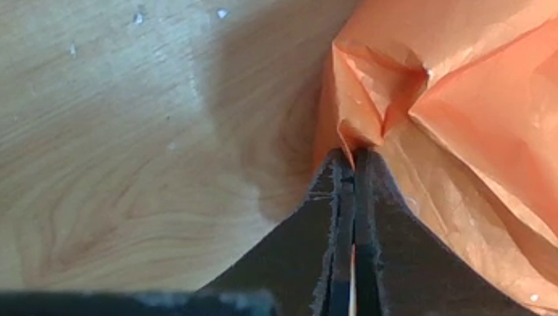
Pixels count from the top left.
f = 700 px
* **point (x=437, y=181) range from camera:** 13.8 centimetres
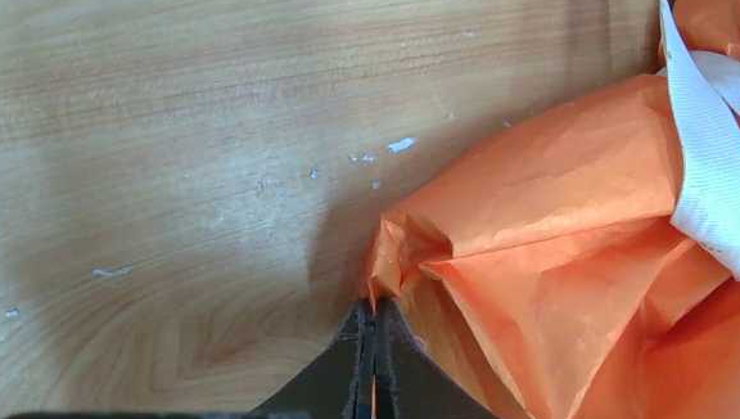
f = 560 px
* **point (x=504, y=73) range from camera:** 16.7 centimetres
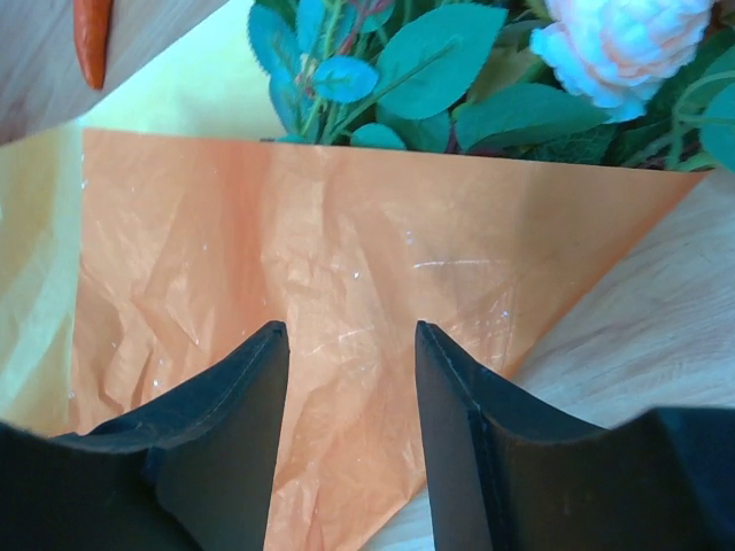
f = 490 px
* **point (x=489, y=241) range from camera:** 17.2 centimetres
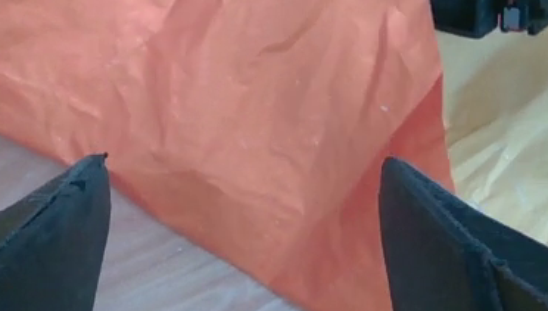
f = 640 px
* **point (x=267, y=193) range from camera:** 34.3 centimetres
